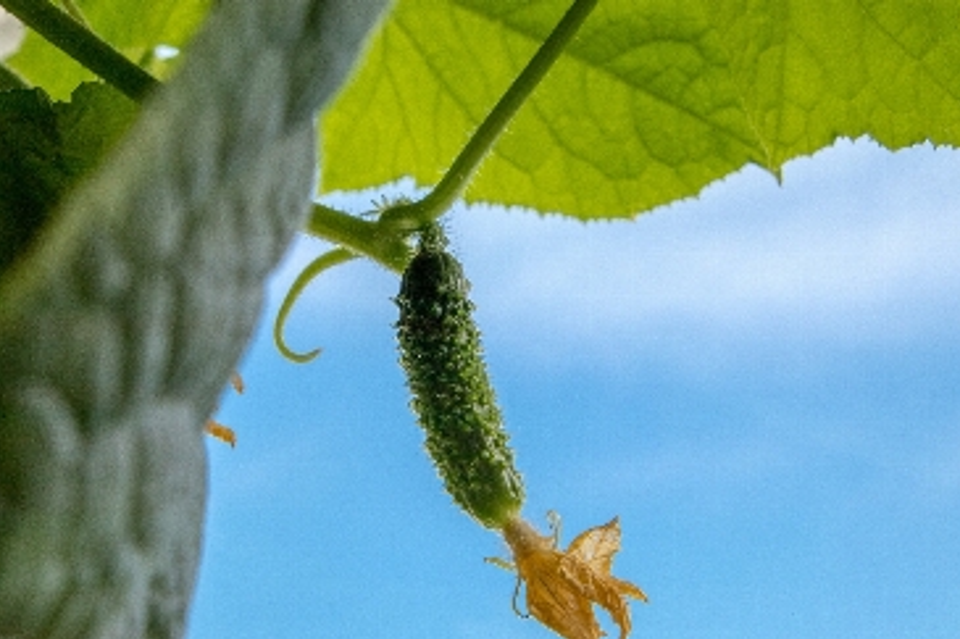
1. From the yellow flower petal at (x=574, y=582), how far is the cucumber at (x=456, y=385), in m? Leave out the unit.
0.048
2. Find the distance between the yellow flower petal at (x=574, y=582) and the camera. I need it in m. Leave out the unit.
0.457
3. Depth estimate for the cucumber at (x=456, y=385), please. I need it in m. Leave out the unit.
0.438
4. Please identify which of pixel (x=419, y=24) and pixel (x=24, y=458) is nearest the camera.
pixel (x=24, y=458)
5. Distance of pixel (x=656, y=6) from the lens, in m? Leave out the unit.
0.559
